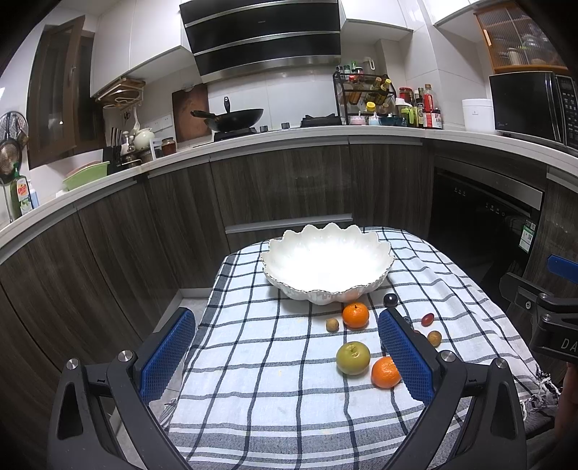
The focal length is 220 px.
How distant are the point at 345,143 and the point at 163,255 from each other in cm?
103.8

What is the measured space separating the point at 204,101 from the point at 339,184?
1065 millimetres

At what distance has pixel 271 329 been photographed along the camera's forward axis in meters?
0.37

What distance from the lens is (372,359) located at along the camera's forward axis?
0.28 m

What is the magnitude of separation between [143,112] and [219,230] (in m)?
1.16

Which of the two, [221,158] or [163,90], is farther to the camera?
[163,90]

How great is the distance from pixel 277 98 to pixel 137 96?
3.244ft

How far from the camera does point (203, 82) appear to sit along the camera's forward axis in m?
1.06

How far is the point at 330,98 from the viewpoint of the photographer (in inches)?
45.59

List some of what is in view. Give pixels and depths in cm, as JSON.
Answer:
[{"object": "spice rack", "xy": [361, 96], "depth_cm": 103.9}, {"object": "green apple", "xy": [353, 358], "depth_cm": 25.4}, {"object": "empty white scalloped bowl", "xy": [326, 265], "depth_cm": 52.9}, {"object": "wok", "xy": [231, 119], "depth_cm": 93.4}, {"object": "checked cloth", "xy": [267, 346], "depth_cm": 33.7}]

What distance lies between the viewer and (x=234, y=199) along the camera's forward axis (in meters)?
0.94

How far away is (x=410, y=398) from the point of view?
0.674ft

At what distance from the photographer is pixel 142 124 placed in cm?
118.7

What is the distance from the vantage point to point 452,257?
75.2cm

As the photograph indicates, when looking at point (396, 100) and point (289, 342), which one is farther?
point (396, 100)

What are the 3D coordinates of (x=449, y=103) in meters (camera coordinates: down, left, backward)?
(-0.689, -0.786, -0.678)

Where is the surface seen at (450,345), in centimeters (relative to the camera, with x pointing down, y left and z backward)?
(15.9, -26.4, -25.8)

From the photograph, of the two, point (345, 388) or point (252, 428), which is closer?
point (252, 428)
